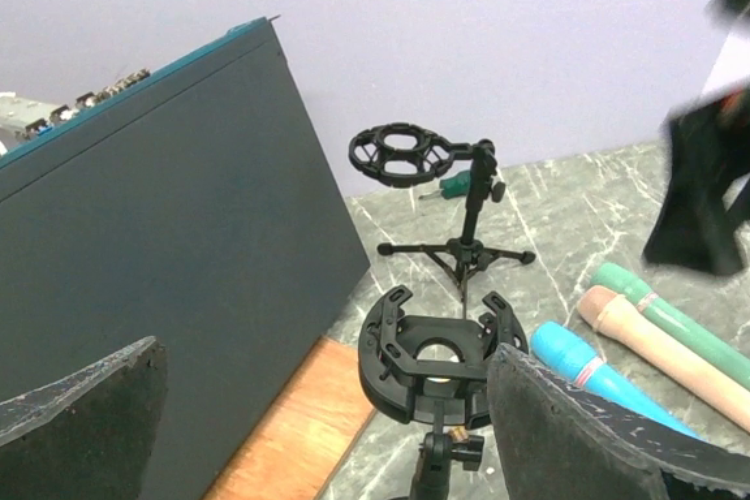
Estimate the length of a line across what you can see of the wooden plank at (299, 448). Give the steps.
Actual span ≈ 8.4 cm
Edge pixels: (259, 422), (333, 471)
Apparent span = √((333 − 259)² + (471 − 422)²) = 89 px
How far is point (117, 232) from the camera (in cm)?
39.8
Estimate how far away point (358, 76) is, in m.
0.707
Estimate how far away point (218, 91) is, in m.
0.472
